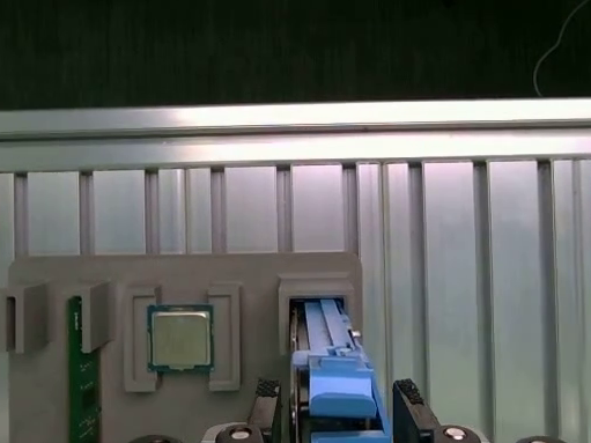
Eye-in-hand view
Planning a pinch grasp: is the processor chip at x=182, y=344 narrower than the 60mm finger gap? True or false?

true

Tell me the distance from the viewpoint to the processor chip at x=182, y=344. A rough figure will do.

~0.25m

